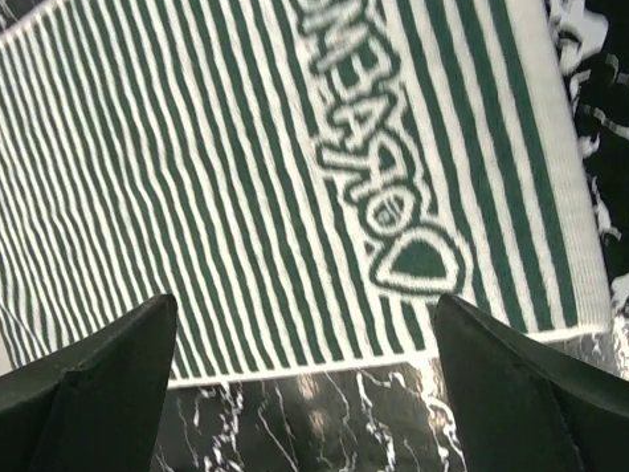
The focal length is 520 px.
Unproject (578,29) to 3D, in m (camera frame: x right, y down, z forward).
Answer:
(0.137, -0.107, 0.268)

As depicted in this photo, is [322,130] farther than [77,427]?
Yes

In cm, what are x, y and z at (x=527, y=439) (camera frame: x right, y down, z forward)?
(3.6, 3.5, 8.7)

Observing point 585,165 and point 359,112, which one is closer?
point 585,165

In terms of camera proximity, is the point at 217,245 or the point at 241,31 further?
the point at 217,245

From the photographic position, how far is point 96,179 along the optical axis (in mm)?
464

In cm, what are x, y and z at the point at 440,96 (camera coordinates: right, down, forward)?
(7.4, -8.3, 30.8)

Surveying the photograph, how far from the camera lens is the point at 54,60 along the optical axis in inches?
18.00

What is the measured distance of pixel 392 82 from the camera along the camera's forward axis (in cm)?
31.9

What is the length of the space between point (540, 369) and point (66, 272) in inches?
20.11

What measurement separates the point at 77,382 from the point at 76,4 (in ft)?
1.440

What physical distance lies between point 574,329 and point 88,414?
0.285 m

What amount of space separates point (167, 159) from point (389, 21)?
0.207 meters

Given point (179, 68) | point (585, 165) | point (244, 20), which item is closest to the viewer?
point (585, 165)

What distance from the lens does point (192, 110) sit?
0.397 m

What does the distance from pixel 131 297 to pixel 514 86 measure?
14.35 inches

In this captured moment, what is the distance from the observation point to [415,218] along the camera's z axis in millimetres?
331

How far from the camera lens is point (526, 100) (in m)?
0.286

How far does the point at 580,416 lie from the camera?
0.231 feet

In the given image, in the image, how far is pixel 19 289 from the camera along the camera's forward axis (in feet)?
1.843

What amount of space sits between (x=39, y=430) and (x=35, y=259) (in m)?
0.525

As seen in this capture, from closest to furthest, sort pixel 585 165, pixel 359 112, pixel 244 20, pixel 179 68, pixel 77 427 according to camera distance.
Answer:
pixel 77 427 → pixel 585 165 → pixel 359 112 → pixel 244 20 → pixel 179 68

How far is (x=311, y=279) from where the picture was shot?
37.8cm
